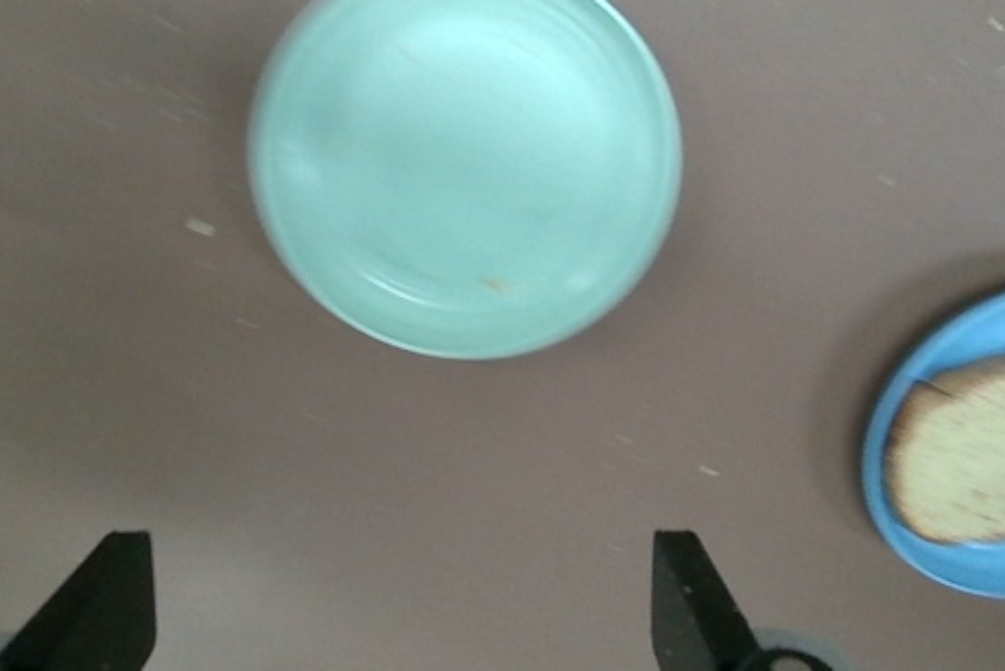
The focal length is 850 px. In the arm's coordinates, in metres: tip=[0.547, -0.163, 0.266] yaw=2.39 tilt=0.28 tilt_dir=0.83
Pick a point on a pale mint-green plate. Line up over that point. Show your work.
Pale mint-green plate: pixel (464, 136)
Going straight down, the gripper lands at: (434, 154)
Gap right in the picture ≈ 0.014 m
Gap up in the picture ≈ 0.008 m
Picture right, in the arm's axes = (cos(yaw), sin(yaw)) = (cos(2.39), sin(2.39)) = (-0.731, 0.683)
Picture up, in the arm's axes = (-sin(yaw), cos(yaw)) = (-0.683, -0.731)
Move = gap right × picture right + gap up × picture up = 0.014 × (-0.731, 0.683) + 0.008 × (-0.683, -0.731) = (-0.016, 0.004) m
New position = tip + move = (0.547, -0.163) + (-0.016, 0.004) = (0.531, -0.159) m
Distance to move = √((-0.016)² + 0.004²) = 0.016 m
Lined up before the move (within 0.02 m)? 0.016 < 0.02, so yes
